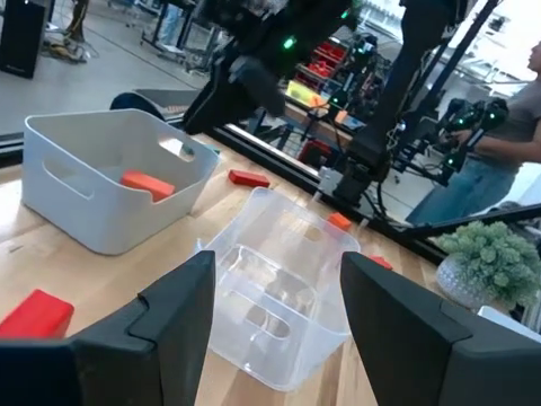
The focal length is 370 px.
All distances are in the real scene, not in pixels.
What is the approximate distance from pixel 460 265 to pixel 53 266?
601mm

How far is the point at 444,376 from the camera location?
2.49 inches

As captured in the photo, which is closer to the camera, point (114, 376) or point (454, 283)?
point (114, 376)

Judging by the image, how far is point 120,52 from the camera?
4.08 m

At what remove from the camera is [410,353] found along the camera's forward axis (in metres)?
0.07

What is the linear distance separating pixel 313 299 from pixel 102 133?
32.8 cm

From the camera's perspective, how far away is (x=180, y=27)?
4397 mm

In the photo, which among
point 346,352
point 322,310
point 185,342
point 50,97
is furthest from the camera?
point 50,97

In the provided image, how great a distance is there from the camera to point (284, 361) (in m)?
0.28

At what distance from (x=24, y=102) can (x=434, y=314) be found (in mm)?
2911

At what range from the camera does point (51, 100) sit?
2548 millimetres

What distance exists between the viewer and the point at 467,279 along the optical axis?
2.028 feet

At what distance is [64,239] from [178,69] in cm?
429.8

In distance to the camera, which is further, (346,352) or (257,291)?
(346,352)

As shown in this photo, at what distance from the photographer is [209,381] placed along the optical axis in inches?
10.88

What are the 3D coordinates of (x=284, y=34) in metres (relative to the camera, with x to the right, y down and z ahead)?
(0.013, -0.157, 0.341)

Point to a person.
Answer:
(532, 114)

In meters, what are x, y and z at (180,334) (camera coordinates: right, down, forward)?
(-0.016, 0.024, 0.065)
